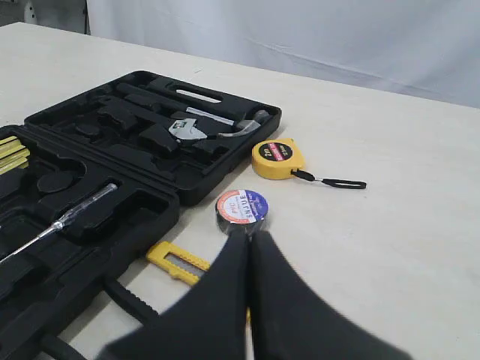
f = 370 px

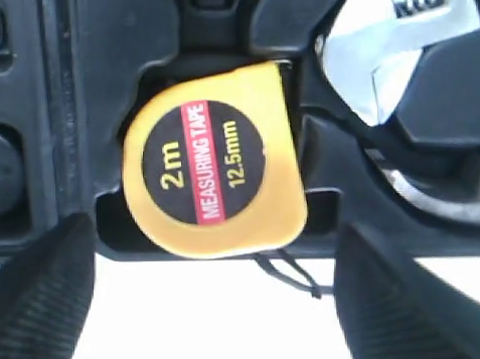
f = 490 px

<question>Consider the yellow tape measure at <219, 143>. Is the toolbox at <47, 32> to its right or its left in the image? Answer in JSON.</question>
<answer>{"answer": "left"}</answer>
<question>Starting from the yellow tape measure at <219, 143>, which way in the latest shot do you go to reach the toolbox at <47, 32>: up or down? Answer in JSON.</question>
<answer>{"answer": "up"}</answer>
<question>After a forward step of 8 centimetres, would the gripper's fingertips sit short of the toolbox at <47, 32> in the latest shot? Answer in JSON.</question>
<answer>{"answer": false}</answer>
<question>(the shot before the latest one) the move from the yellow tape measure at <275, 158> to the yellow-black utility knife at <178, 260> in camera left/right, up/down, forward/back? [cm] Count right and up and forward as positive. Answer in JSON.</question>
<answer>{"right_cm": -10.0, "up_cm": -9.6, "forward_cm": -10.7}</answer>
